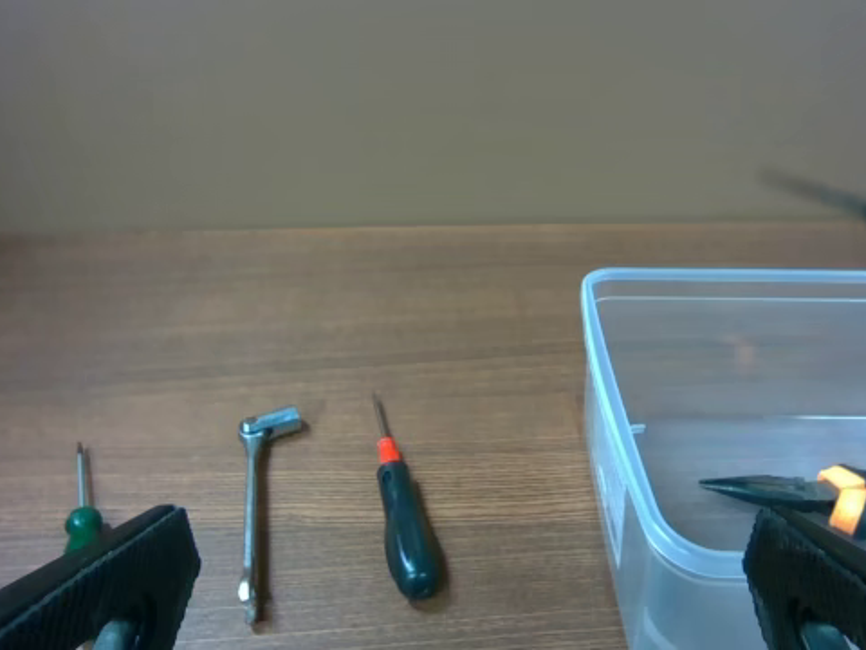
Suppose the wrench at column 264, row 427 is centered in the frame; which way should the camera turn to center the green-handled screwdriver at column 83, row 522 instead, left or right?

left

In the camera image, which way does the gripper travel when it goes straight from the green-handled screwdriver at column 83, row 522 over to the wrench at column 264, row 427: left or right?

right

